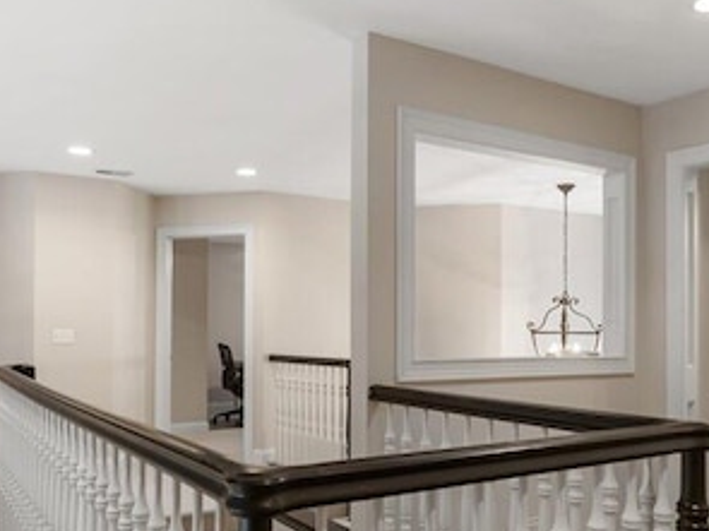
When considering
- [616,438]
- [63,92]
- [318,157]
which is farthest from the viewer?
[318,157]

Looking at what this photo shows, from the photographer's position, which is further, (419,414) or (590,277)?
(590,277)

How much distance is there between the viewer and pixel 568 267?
25.5 ft

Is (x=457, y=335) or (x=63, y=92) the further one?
(x=457, y=335)

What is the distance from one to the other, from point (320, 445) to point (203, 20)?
369 centimetres

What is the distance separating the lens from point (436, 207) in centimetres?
769

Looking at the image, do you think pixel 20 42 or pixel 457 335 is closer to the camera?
pixel 20 42

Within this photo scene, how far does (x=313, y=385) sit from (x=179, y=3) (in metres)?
3.69

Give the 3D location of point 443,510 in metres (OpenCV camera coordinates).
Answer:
(0.31, 0.86, 2.44)

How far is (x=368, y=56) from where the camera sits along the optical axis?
3.13 meters

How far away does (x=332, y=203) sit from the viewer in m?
7.24

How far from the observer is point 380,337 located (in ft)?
9.94

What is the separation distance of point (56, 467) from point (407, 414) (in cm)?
135

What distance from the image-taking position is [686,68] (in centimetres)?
360

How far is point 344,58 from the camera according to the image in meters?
3.46

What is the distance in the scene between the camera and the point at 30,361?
226 inches

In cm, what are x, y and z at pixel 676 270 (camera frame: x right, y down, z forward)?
(171, 4, 392)

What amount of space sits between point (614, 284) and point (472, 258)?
3571mm

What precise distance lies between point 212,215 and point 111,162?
4.66 feet

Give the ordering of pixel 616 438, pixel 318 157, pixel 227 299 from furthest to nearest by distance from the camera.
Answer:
pixel 227 299
pixel 318 157
pixel 616 438

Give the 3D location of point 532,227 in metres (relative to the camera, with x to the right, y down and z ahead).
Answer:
(1.87, -0.38, 7.75)

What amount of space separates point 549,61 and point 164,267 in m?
4.50

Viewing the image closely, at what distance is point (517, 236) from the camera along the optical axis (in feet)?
25.1
